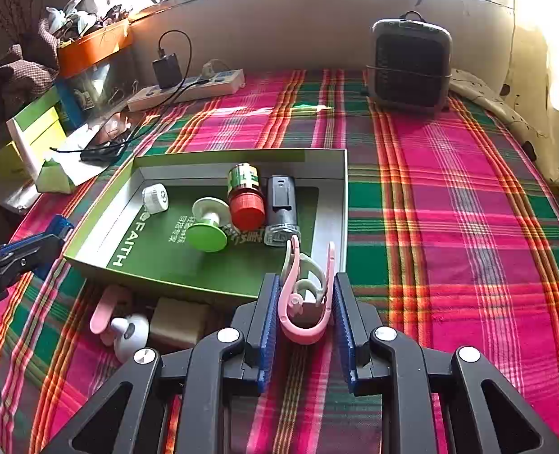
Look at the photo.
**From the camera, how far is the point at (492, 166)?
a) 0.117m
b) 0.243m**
b)

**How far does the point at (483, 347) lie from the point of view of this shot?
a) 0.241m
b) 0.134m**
b)

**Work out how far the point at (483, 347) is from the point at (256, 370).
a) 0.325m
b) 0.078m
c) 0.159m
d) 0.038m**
c)

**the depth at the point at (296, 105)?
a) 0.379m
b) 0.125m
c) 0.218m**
a)

